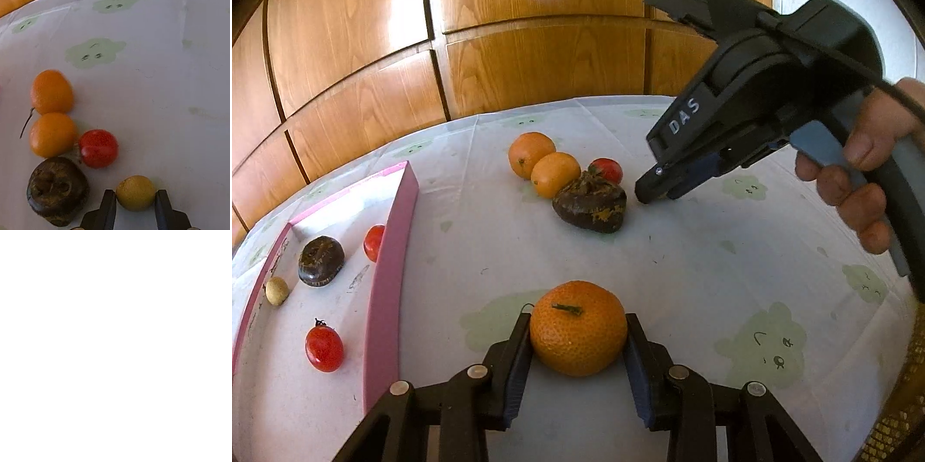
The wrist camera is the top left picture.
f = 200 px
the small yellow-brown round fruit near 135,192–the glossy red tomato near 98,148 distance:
0.039 meters
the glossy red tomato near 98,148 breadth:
0.027 meters
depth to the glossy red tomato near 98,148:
0.130 meters
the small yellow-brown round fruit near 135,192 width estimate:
0.025 meters
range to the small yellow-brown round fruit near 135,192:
0.117 meters
